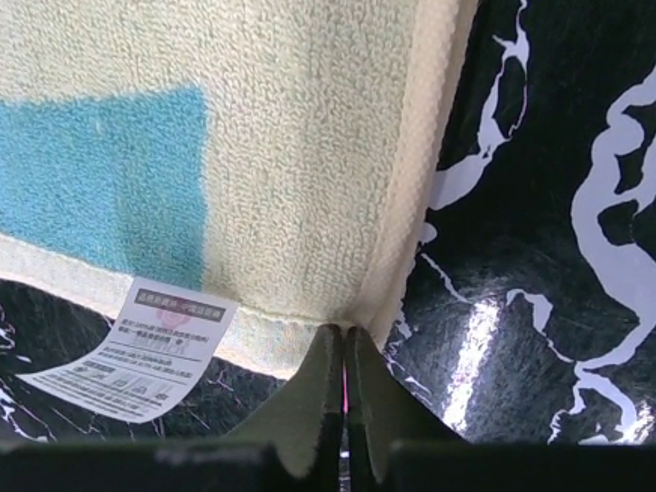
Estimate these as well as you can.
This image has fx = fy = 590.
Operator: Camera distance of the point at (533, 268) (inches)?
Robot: Approximately 4.9 in.
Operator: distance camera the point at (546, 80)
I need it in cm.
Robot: Approximately 10.1 cm.
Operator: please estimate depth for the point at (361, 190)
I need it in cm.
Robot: Approximately 12.3 cm.
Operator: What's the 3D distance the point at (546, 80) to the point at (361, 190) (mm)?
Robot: Approximately 41 mm.
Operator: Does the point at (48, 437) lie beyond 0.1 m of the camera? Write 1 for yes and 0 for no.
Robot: 1
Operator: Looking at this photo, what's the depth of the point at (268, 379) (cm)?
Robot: Approximately 18.0 cm.
